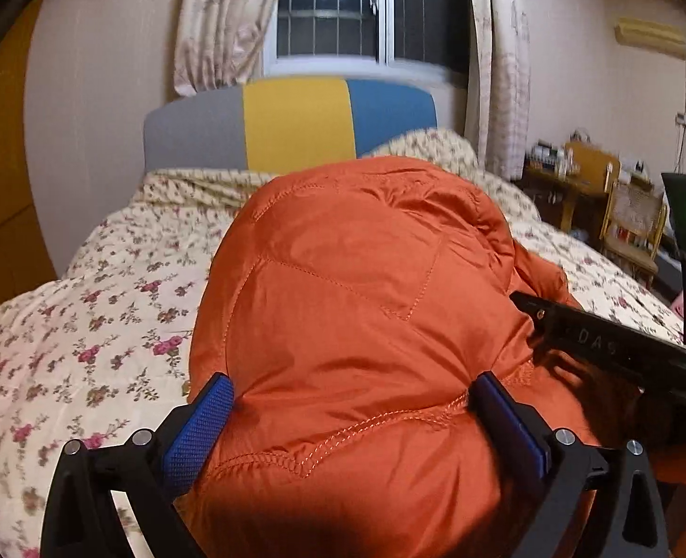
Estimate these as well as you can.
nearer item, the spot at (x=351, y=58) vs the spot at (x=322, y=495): the spot at (x=322, y=495)
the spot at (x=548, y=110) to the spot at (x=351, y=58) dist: 1.333 m
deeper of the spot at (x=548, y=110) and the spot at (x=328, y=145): the spot at (x=548, y=110)
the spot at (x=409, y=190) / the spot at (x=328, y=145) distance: 0.892 m
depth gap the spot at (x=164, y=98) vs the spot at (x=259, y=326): 0.809 m
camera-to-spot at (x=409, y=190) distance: 0.154 m
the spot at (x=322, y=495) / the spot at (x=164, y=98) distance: 1.440 m
